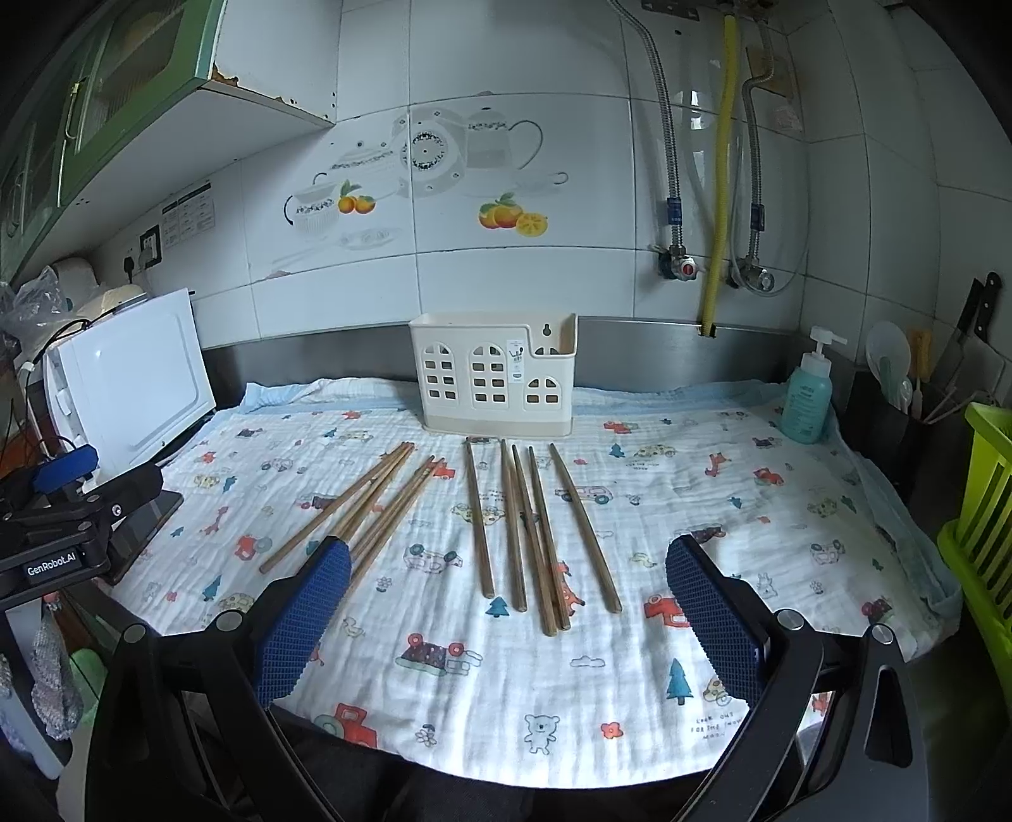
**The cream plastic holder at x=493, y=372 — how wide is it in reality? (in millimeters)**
187 millimeters

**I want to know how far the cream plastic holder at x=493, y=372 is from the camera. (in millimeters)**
439 millimeters

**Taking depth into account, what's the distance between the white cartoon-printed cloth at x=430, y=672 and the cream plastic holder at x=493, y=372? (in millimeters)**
319 millimeters

